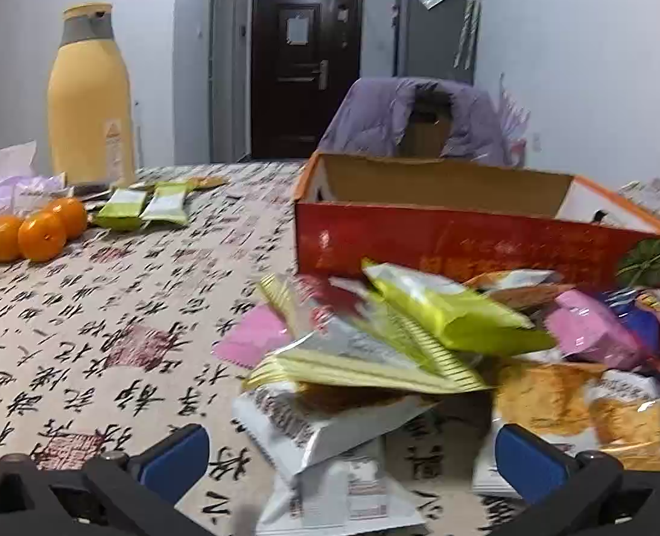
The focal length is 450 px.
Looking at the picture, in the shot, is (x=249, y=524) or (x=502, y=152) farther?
(x=502, y=152)

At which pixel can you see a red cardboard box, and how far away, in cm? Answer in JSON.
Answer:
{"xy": [478, 248], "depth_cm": 30.9}

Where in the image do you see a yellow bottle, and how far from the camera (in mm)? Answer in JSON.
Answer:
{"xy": [89, 96], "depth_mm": 550}

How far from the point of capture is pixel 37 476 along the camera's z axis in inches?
2.83

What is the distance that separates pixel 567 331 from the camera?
230 mm

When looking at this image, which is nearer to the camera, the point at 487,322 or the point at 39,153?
the point at 487,322

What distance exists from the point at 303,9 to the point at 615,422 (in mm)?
4948

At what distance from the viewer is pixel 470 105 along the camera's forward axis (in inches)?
49.52

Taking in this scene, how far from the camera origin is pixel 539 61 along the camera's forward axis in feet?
6.04

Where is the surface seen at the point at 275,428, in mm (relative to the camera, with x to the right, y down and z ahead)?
(-21, 61, 165)

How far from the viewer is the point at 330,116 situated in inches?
184.00

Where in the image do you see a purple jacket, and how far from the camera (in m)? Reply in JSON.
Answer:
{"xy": [476, 126], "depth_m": 1.272}

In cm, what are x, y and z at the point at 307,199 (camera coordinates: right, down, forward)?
(-1.7, -5.2, 33.6)

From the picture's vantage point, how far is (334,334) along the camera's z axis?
0.17 m

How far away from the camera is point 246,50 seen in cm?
430.4

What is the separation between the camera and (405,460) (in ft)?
0.60

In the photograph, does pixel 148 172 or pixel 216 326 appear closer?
pixel 216 326

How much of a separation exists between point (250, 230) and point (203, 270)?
0.11 m

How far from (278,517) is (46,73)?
3299 mm

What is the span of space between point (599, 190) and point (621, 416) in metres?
0.35
